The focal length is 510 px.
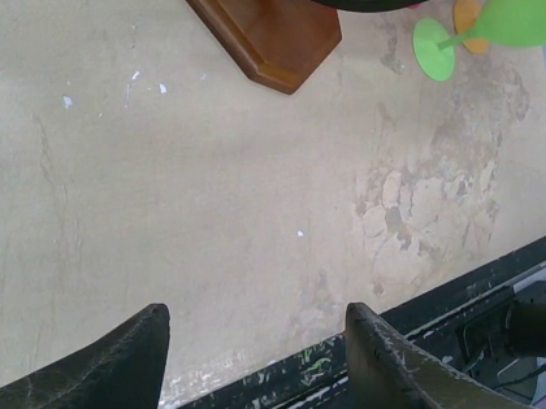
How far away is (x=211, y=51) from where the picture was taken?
16.28 inches

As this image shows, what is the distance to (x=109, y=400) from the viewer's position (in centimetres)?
9.3

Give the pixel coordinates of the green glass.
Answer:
(512, 12)

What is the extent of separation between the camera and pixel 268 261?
41.9 cm

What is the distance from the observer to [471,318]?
55.9cm

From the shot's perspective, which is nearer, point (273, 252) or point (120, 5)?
point (120, 5)

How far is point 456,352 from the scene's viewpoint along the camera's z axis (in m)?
0.54

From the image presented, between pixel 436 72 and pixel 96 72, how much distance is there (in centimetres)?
38.9

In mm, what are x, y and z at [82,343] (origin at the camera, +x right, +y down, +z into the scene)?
(-124, 91, 327)

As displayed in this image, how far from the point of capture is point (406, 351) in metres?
0.10

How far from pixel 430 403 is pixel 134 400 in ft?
0.22

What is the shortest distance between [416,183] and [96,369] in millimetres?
490

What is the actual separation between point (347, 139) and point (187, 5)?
18.8 centimetres

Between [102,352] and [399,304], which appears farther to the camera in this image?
[399,304]

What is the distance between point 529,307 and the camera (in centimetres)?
57.4

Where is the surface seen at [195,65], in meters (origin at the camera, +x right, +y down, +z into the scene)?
(-0.061, -0.109, 0.404)

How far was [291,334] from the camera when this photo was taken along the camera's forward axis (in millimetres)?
424

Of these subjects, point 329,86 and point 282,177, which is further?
point 329,86
